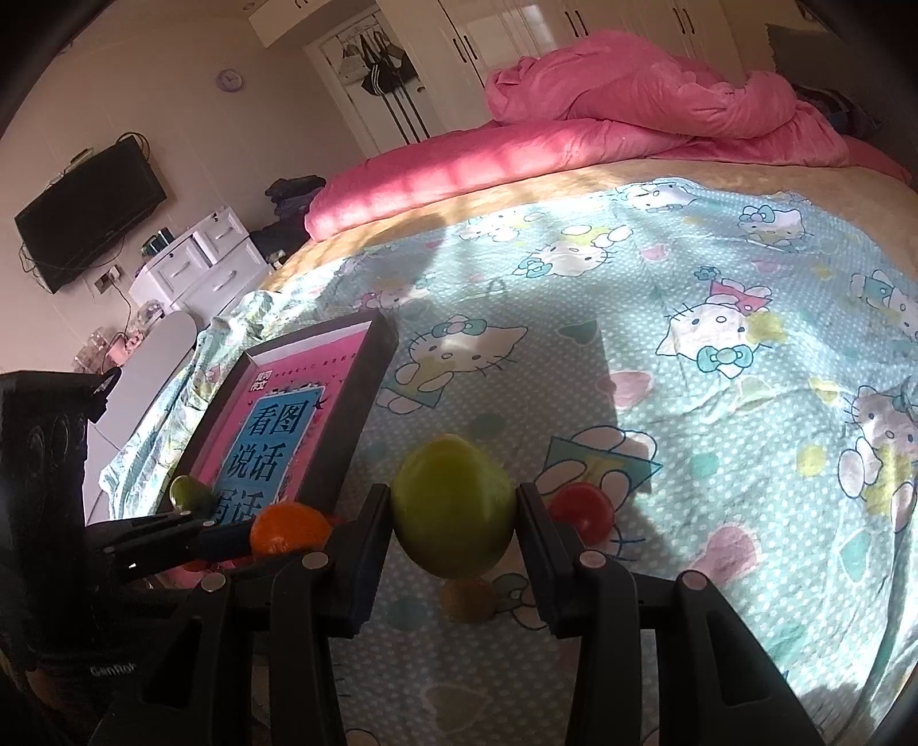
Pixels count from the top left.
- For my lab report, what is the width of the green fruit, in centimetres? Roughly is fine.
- Approximately 4 centimetres
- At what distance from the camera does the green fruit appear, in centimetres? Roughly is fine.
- Approximately 10 centimetres
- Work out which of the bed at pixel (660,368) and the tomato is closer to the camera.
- The tomato
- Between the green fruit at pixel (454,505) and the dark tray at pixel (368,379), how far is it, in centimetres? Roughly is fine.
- Approximately 20 centimetres
